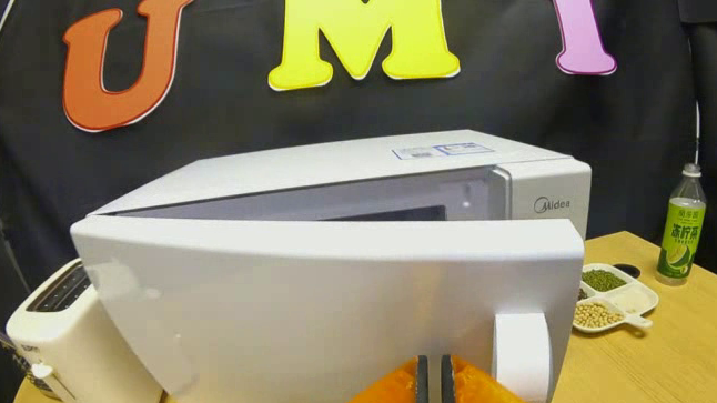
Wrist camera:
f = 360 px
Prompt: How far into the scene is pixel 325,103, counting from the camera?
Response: Around 58.8cm.

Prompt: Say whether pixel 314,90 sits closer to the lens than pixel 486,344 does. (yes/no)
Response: no

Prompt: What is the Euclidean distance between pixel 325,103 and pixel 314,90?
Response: It's about 3.3cm.

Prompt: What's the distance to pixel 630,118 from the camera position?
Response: Looks like 59.9cm.

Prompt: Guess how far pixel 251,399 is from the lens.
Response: Around 19.3cm.

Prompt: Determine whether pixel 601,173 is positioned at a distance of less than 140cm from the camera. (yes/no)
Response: yes

